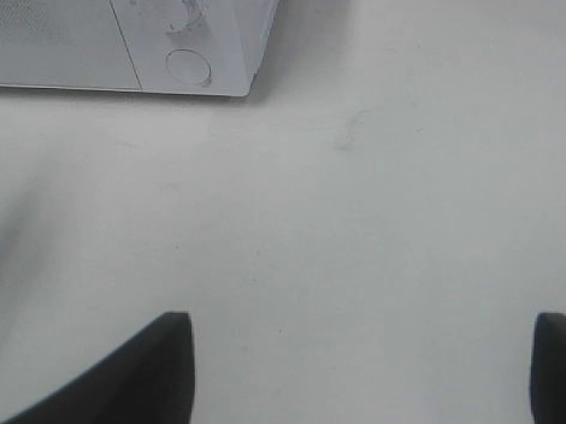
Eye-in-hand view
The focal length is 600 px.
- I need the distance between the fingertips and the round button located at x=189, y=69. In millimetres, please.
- 430 millimeters
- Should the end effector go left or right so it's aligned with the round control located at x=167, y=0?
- left
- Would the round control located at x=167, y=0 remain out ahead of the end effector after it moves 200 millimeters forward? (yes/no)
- yes
